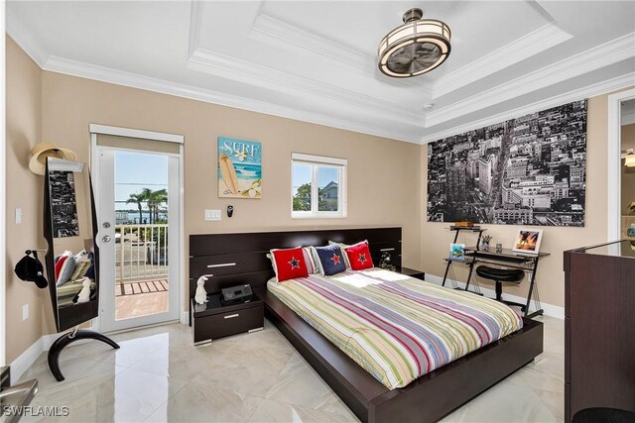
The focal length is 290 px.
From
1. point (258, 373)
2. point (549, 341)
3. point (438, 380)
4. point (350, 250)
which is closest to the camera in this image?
point (438, 380)

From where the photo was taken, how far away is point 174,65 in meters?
2.83

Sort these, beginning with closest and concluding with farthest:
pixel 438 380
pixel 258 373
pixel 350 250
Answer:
pixel 438 380
pixel 258 373
pixel 350 250

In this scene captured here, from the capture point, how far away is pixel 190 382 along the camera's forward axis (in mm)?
2156

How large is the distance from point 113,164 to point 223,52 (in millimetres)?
1608

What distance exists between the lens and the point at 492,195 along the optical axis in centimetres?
409

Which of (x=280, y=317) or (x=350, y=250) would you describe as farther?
(x=350, y=250)

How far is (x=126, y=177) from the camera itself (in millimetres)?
3020

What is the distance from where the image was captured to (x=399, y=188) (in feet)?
16.3

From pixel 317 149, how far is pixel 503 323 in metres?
2.97

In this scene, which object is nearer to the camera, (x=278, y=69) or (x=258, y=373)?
(x=258, y=373)

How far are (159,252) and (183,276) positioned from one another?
403 millimetres

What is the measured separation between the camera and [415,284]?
3105mm

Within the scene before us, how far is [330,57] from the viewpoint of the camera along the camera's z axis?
303 cm

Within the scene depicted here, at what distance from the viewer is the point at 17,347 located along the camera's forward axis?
88.4 inches

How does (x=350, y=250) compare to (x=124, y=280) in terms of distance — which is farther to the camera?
(x=350, y=250)

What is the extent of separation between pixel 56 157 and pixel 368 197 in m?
3.75

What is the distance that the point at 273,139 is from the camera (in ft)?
12.4

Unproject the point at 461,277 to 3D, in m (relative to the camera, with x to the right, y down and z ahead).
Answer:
(2.31, 1.06, 4.59)

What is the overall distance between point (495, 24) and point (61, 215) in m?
4.15

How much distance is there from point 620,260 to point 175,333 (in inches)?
136

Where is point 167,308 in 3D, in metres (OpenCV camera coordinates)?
(-1.71, 1.11, 3.27)

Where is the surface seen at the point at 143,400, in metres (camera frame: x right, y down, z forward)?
(-1.19, 1.30, 1.96)
